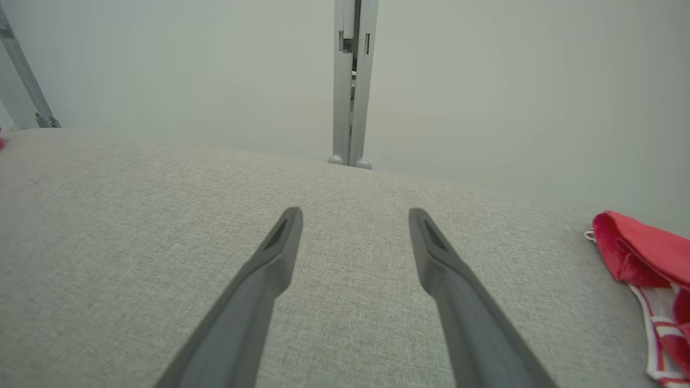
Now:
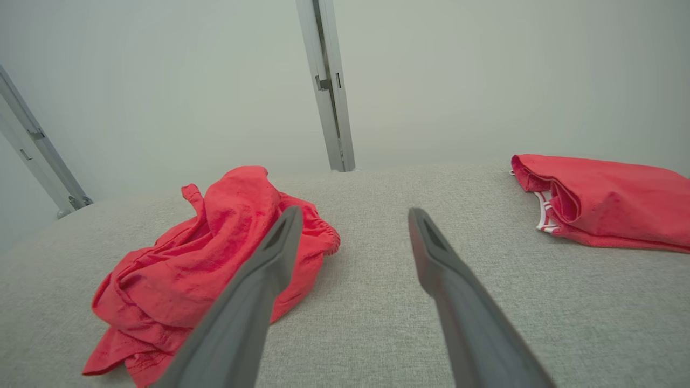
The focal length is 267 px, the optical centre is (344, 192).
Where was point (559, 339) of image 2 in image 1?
out of view
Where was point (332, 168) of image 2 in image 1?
[334, 151]
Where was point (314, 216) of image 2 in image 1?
hidden
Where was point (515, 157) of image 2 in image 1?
[605, 217]
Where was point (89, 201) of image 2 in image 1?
[56, 124]
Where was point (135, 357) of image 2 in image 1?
out of view
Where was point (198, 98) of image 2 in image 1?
[189, 27]
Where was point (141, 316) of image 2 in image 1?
out of view
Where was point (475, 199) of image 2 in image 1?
[536, 273]
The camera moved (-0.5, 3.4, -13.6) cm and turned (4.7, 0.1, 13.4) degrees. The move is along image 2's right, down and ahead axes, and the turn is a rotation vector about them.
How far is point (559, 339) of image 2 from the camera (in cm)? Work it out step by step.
Match in image 1: out of view, so can't triangulate
Estimated depth ≈ 17.9 cm
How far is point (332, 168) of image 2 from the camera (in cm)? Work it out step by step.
Match in image 1: (334, 151)
Lens distortion: small
Without the rotation = (334, 151) rotated by (-4.7, -0.1, -13.4) degrees = (327, 176)
Shift in y = 176 − 168 = 8 px, too small to triangulate
Estimated depth ≈ 79.6 cm
